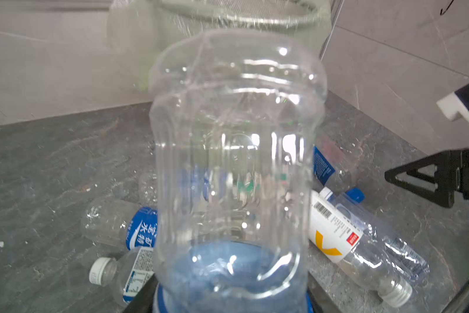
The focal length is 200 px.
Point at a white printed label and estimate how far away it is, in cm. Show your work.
Location: (333, 232)
Opposite edges: (312, 241), (340, 211)
Size in the image = √((340 - 312)² + (241 - 211)²) = 41 px
Real size ≈ 6.4 cm
Depth = focal length · real size / size in the image = 200 · 6.4 / 41 = 31.2 cm
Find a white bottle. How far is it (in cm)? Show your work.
Location: (358, 255)
Opposite edges: (341, 269), (367, 236)
Size in the image = √((367 - 341)² + (269 - 236)²) = 42 px
Real size ≈ 6.2 cm
Depth = focal length · real size / size in the image = 200 · 6.2 / 42 = 29.5 cm
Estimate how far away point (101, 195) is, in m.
0.38
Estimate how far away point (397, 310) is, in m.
0.30
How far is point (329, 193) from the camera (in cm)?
38.0
